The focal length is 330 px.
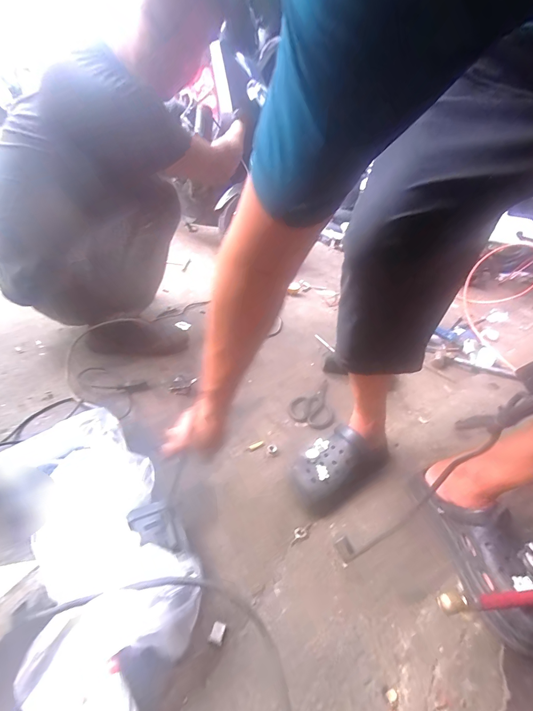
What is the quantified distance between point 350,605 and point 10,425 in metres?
0.66

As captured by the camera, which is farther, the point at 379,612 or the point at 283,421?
the point at 283,421

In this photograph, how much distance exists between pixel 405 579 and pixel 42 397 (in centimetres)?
75.8

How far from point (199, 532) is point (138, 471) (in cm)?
13.1

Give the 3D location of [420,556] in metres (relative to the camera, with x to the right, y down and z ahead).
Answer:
(0.222, 0.290, 0.474)

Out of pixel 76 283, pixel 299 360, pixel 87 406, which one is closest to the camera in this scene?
pixel 87 406

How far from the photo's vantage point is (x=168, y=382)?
808 millimetres

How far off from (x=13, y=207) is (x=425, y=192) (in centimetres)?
76.1

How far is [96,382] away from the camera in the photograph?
2.487 ft

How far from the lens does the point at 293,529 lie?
52.9 centimetres

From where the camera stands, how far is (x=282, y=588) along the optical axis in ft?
1.46

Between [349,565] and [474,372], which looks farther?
[474,372]

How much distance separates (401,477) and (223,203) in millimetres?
1463

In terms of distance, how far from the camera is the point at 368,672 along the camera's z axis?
36.1cm

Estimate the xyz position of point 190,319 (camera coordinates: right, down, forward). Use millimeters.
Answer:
(-257, -122, 1113)

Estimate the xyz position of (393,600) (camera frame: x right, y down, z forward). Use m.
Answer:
(0.165, 0.318, 0.427)

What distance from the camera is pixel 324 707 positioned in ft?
1.10

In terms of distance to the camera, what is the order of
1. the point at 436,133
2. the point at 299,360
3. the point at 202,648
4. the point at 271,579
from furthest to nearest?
the point at 299,360
the point at 271,579
the point at 202,648
the point at 436,133

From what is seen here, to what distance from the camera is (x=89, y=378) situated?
0.77m

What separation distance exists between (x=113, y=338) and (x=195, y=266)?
774 mm

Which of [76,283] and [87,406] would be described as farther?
[76,283]

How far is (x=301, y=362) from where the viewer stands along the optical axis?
0.98m

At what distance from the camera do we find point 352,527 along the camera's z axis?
1.693 ft
